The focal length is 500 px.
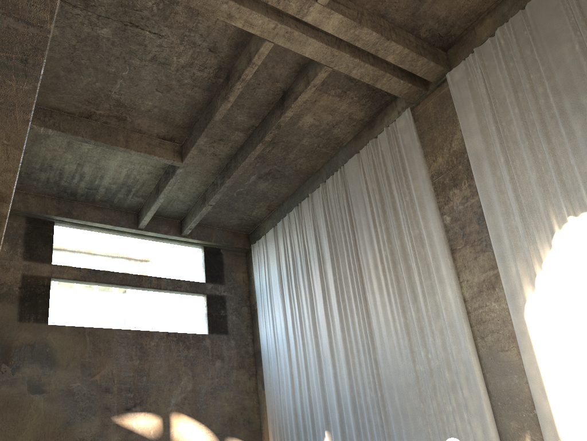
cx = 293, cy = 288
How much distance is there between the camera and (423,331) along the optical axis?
10605 millimetres

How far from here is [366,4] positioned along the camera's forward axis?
9.75 metres

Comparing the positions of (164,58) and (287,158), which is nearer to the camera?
(164,58)

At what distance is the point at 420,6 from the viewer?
992 centimetres

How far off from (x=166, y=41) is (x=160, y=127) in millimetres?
2617

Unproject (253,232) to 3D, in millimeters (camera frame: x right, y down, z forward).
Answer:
(-1408, -1972, 17805)

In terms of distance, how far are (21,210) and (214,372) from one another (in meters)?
7.20

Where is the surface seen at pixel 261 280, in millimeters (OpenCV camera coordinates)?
(-1050, -271, 16621)

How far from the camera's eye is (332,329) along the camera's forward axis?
517 inches

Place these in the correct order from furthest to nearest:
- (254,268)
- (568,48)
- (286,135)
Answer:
(254,268) → (286,135) → (568,48)

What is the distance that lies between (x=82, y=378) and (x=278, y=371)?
5473 mm

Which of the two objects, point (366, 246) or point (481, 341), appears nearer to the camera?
point (481, 341)

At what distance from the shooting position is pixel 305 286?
14457 millimetres

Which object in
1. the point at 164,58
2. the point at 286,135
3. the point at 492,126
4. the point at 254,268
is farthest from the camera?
the point at 254,268

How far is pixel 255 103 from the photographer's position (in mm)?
11922

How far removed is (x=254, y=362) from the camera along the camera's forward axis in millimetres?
16697

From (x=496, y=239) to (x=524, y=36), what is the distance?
3.77 metres

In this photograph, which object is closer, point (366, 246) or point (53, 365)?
point (366, 246)

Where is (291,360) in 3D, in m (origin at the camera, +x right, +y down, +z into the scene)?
(-0.06, 2.08, 14.67)

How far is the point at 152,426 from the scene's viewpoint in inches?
557

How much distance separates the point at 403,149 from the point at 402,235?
2.03m

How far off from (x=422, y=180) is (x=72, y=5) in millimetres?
7600

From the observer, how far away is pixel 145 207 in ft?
49.9
